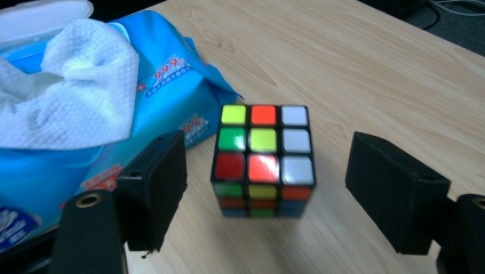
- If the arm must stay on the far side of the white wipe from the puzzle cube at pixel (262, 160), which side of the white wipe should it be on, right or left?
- Left.
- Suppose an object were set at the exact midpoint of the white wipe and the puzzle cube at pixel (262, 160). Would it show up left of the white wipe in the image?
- No.
